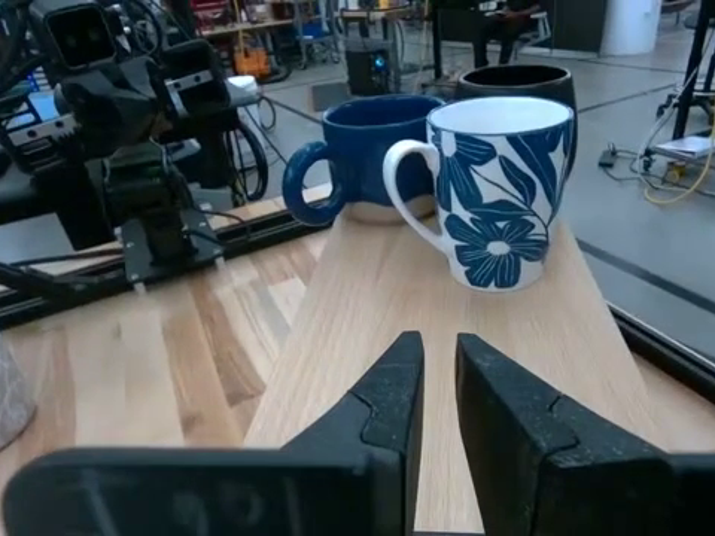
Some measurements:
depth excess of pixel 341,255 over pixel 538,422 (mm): 302
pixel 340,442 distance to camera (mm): 60
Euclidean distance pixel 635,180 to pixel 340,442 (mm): 3062
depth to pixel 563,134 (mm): 246
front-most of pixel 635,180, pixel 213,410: pixel 213,410
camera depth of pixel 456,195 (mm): 266
